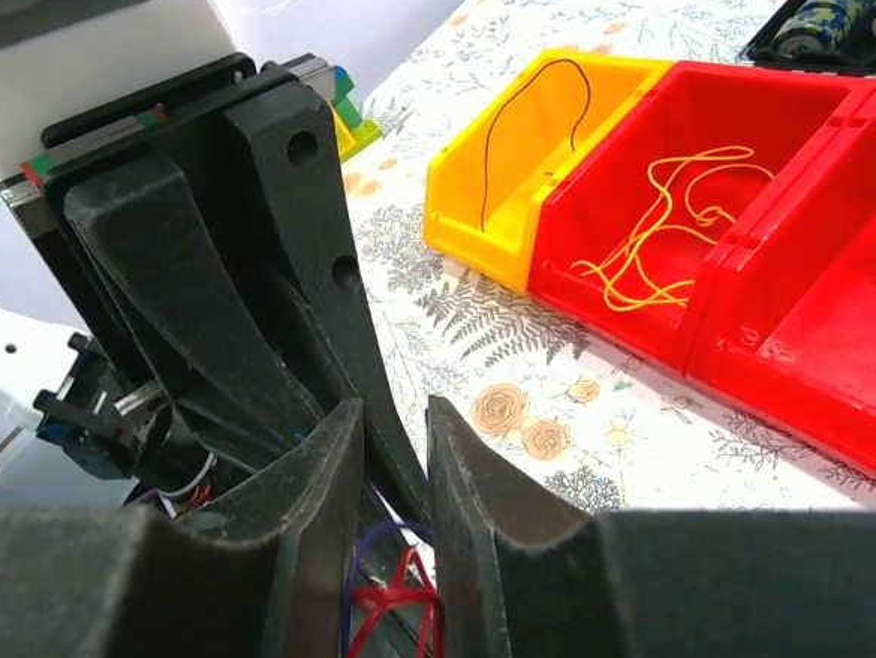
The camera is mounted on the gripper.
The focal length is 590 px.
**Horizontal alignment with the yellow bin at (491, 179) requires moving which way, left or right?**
Right

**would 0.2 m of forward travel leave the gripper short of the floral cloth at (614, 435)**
No

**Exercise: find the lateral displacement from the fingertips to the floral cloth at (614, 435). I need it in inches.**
Right 5.1 in

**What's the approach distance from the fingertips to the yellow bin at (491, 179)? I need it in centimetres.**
33.0 cm

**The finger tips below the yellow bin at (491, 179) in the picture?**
Yes

